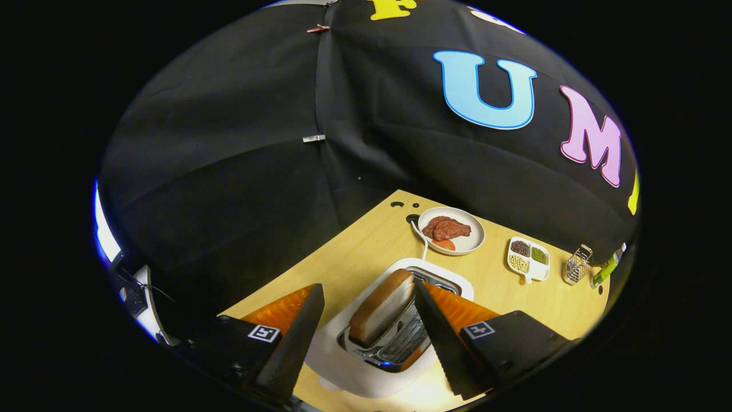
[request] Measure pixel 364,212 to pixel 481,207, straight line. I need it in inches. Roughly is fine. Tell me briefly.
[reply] The straight-line distance between pixel 364,212 and pixel 481,207 is 21 inches.
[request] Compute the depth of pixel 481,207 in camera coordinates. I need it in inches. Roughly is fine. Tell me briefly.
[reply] The range from the camera to pixel 481,207 is 23 inches.
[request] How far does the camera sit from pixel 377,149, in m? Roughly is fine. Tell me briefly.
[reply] Seen from the camera, pixel 377,149 lies at a depth of 0.74 metres.
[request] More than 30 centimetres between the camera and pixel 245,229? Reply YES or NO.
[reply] YES
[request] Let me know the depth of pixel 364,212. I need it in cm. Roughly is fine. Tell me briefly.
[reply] Looking through the camera, pixel 364,212 is about 91 centimetres away.
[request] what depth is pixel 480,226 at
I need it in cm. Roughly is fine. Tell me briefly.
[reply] The range from the camera to pixel 480,226 is 50 centimetres.
